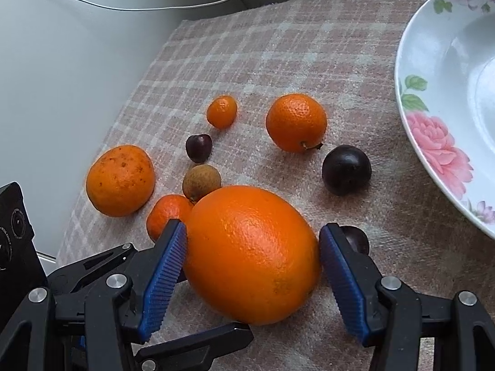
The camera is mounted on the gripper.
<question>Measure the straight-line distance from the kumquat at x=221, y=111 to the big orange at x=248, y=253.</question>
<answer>It's about 147 millimeters.</answer>
